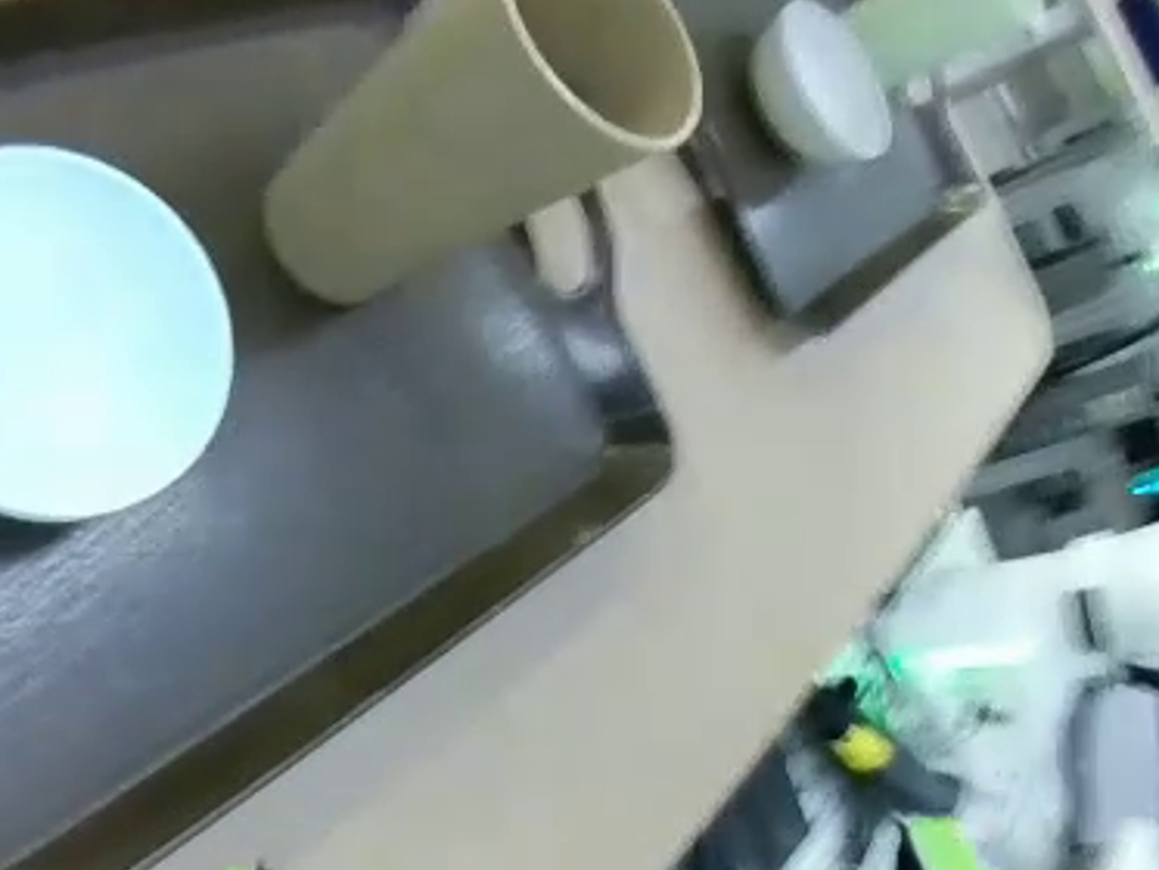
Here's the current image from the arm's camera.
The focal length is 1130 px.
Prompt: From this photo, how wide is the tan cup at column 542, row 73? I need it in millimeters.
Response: About 77 millimeters

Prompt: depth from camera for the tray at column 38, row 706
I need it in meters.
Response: About 0.324 meters

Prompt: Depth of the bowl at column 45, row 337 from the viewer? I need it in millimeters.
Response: About 337 millimeters

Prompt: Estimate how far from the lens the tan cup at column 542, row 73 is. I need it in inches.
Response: About 12.1 inches

